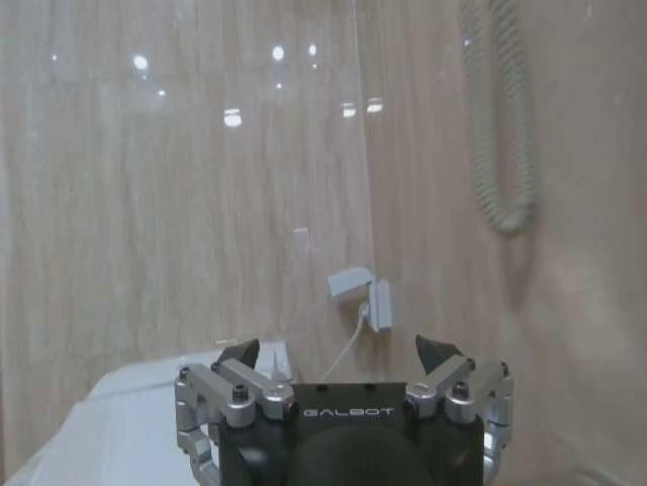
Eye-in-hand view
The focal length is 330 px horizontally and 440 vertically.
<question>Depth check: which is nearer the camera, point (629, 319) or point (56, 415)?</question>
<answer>point (629, 319)</answer>
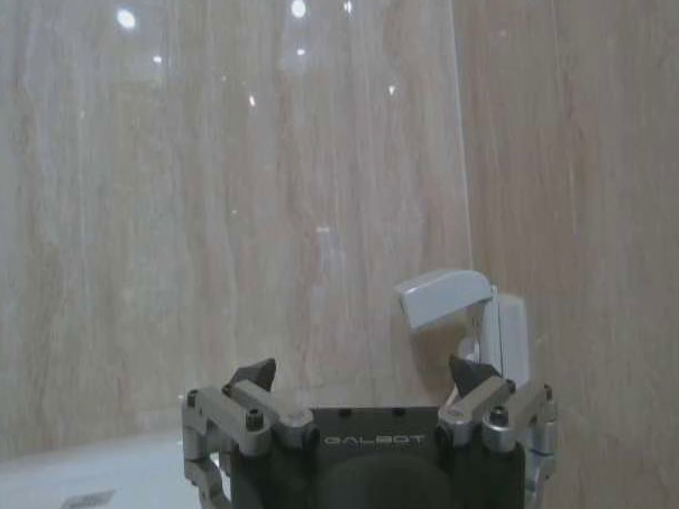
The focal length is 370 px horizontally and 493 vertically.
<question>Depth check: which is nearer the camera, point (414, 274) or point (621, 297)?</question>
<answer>point (621, 297)</answer>
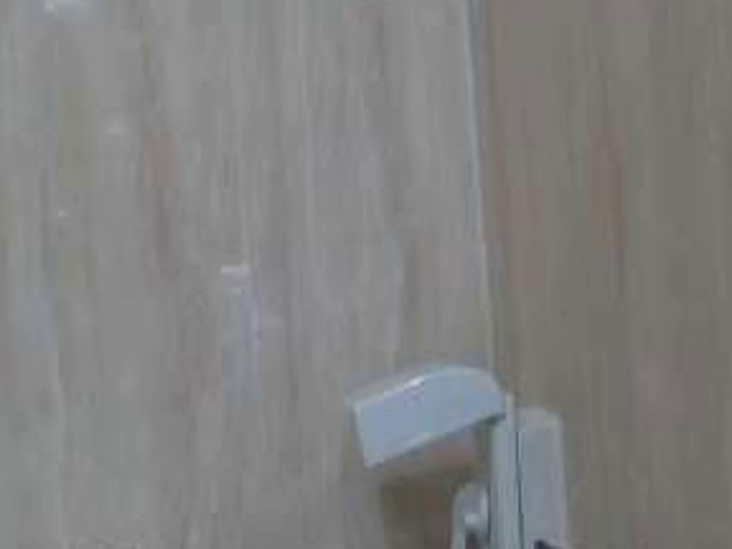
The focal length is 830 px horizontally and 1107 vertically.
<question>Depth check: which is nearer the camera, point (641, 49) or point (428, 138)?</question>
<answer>point (641, 49)</answer>
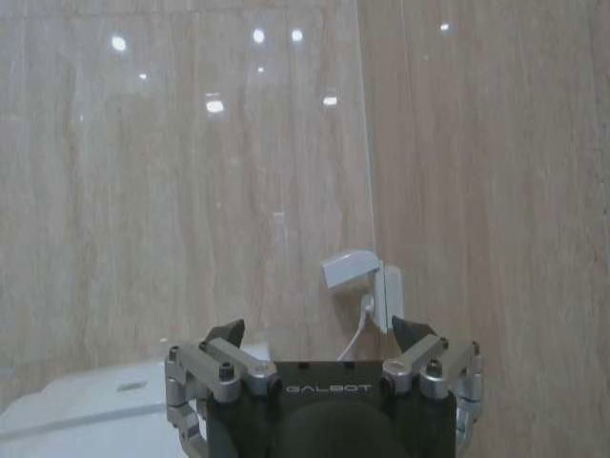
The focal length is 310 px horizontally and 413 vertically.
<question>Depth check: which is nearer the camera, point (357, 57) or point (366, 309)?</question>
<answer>point (366, 309)</answer>
